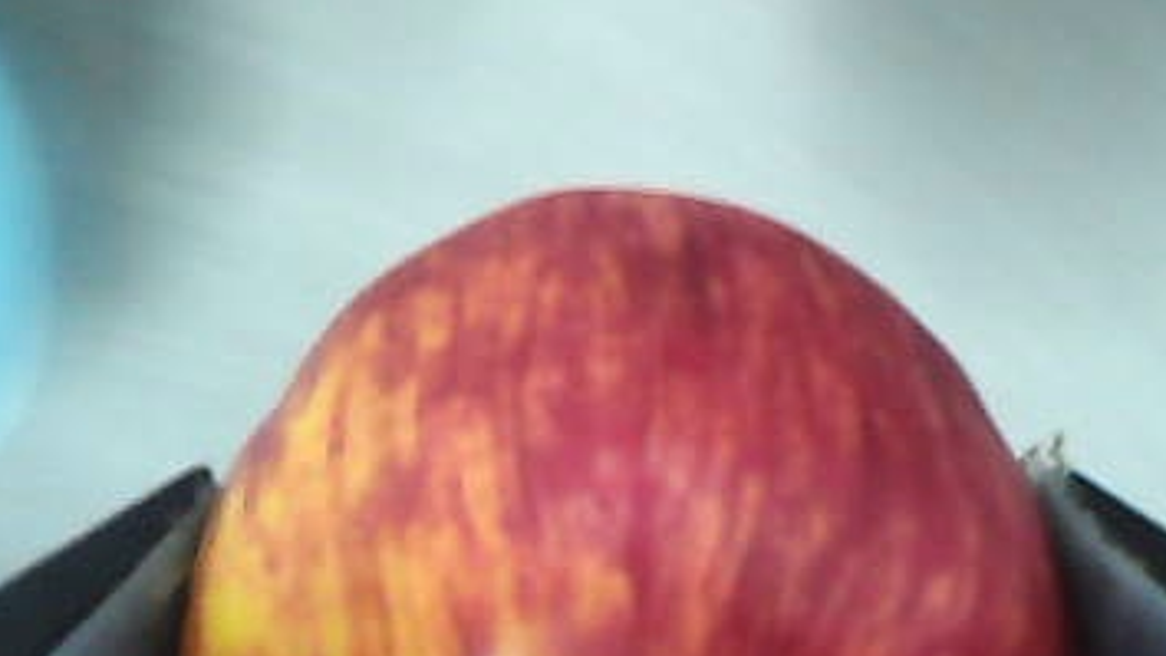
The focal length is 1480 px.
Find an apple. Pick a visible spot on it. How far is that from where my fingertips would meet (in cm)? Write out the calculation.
Where the fingertips would meet: pixel (641, 506), depth ≈ 13.4 cm
Apple: pixel (627, 555), depth ≈ 9.4 cm
Ahead = object depth − fingertip depth = 9.4 − 13.4 = -4.0 cm
Right of the fingertips ≈ -0.1 cm
Down from the fingertips ≈ -0.5 cm
Total distance = √(ahead² + right² + down²) = √((-4.0)² + (-0.1)² + (-0.5)²) = 4.0 cm
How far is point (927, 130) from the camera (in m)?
0.264
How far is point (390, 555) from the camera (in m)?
0.097
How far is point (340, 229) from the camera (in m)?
0.283
